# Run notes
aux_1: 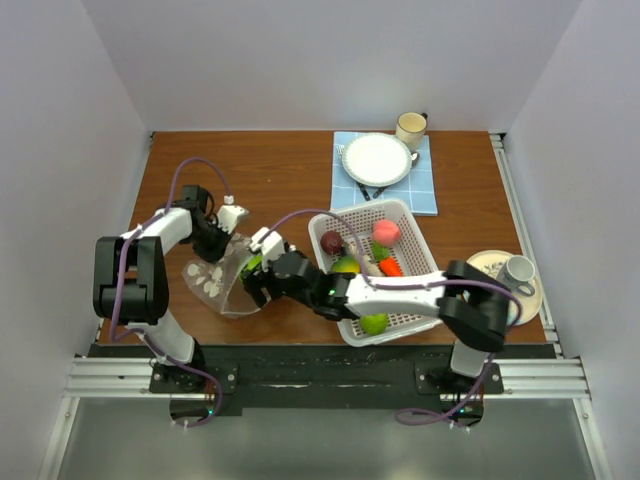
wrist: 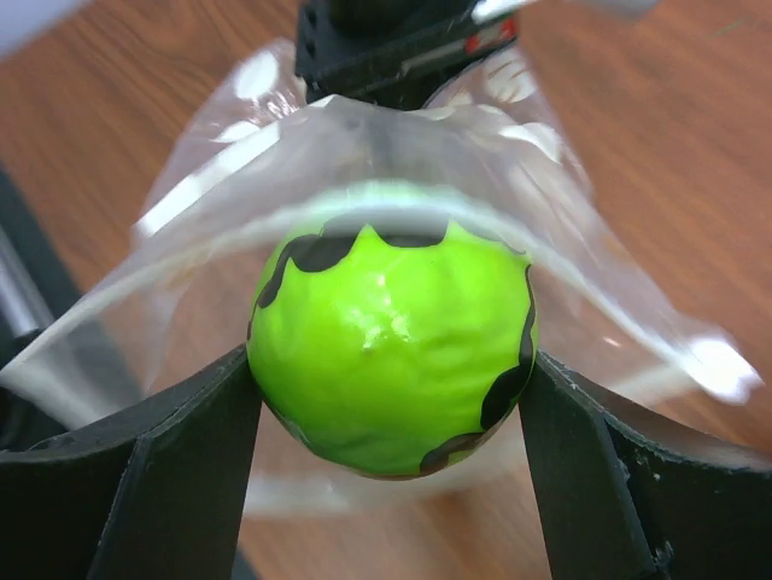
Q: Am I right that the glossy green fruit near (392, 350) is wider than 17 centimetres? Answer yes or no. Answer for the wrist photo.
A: No
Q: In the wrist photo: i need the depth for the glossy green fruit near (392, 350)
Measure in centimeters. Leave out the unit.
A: 10.2
